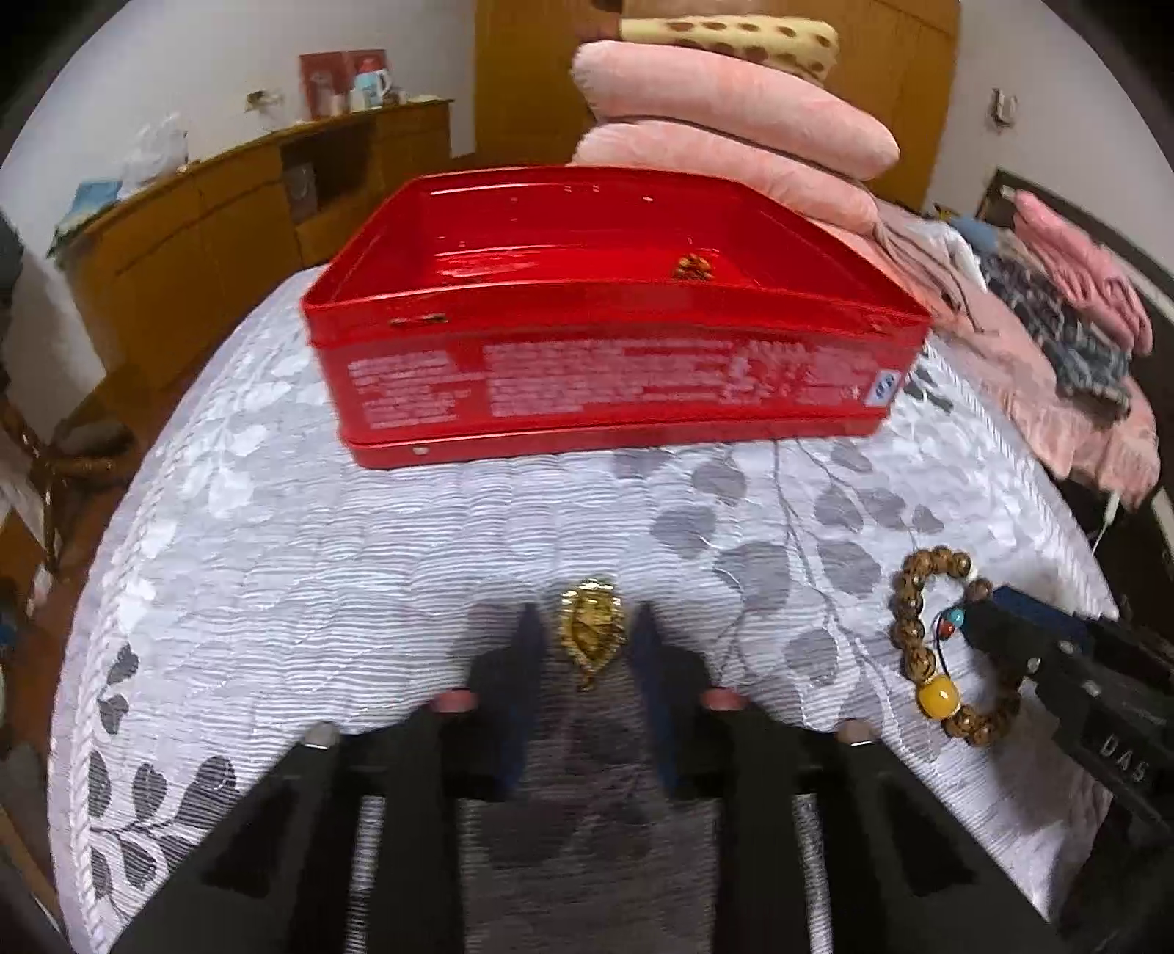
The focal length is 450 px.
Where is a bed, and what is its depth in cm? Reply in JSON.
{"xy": [294, 558], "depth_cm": 12.9}
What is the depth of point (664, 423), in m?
0.16
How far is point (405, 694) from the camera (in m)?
0.11
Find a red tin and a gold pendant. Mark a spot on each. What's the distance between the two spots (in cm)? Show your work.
Red tin: at (610, 382), depth ≈ 14.3 cm
Gold pendant: at (589, 630), depth ≈ 11.8 cm
Gap across the image ≈ 7.3 cm
Depth gap = 14.3 - 11.8 = 2.5 cm
Total distance = sqrt(gap across the image^2 + depth gap^2) = sqrt(7.3^2 + 2.5^2) = 7.7 cm
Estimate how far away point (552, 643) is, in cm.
11.9
